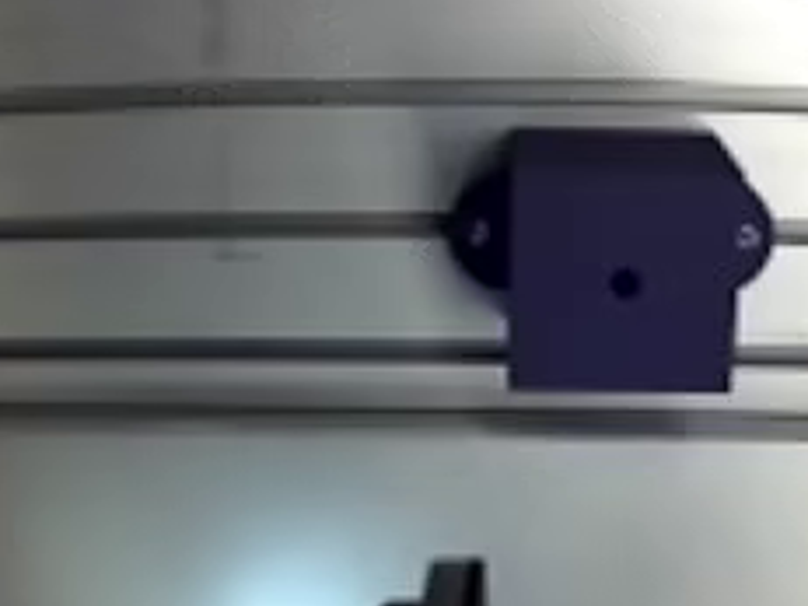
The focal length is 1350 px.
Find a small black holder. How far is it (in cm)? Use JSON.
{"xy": [610, 225], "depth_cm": 42.3}
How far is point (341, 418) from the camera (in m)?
0.515
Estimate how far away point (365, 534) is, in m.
0.528
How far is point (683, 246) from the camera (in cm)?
42.5
